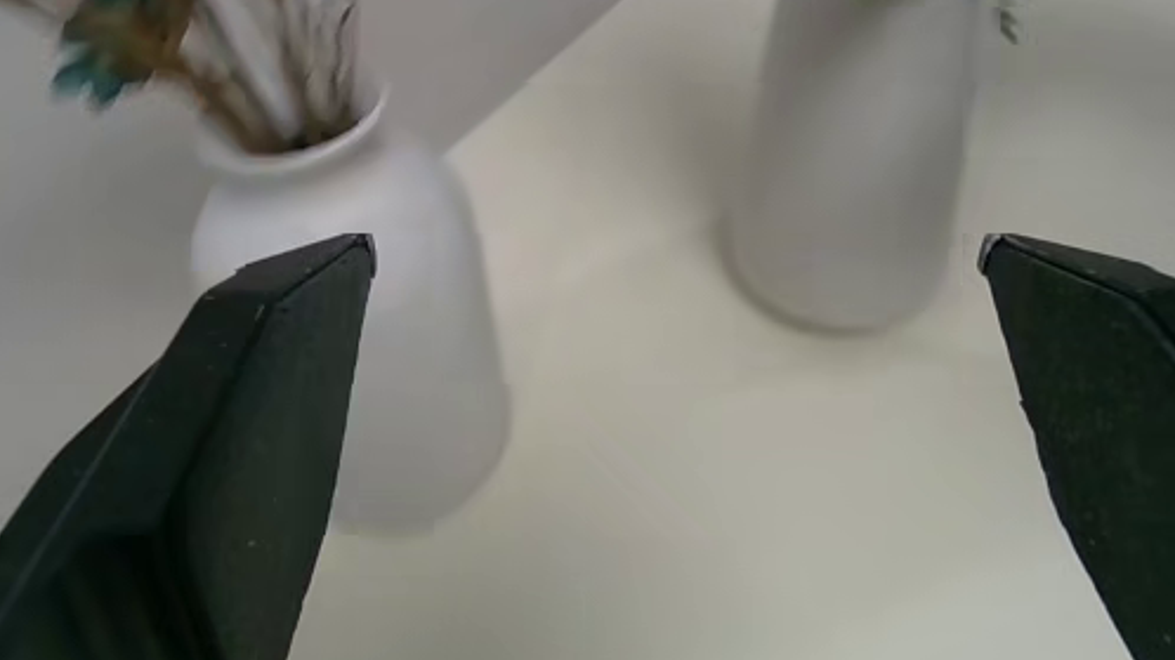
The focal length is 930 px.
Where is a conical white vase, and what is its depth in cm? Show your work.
Position in the image: (845, 201)
Edges: (755, 114), (964, 147)
Apparent size = √((964 − 755)² + (147 − 114)²) = 212 px
Physical size ≈ 6.9 cm
Distance = focal length × physical size / apparent size = 930 × 6.9 / 212 = 30.3 cm
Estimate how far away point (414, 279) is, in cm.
24.3
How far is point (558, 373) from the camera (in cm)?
33.5
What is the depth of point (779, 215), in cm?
30.4
